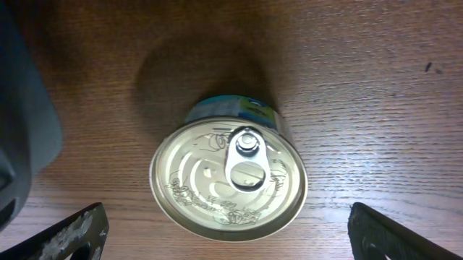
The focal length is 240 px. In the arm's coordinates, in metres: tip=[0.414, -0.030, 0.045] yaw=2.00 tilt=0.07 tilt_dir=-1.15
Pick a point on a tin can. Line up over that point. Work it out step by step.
Tin can: at (228, 180)
Spot straight below the gripper: (232, 182)
Gap right in the image ≈ -0.002 m
Gap up in the image ≈ 0.001 m
Image right, in the arm's axes = (cos(yaw), sin(yaw)) = (cos(2.00), sin(2.00)) = (-0.416, 0.909)
Image up, in the arm's axes = (-sin(yaw), cos(yaw)) = (-0.909, -0.416)
Move = gap right × image right + gap up × image up = -0.002 × (-0.416, 0.909) + 0.001 × (-0.909, -0.416) = (0.000, -0.002) m
New position = tip + move = (0.414, -0.030) + (0.000, -0.002) = (0.414, -0.032) m
Distance to move = √(0.000² + (-0.002)²) = 0.002 m
Lined up before the move (within 0.02 m)? 0.002 < 0.02, so yes
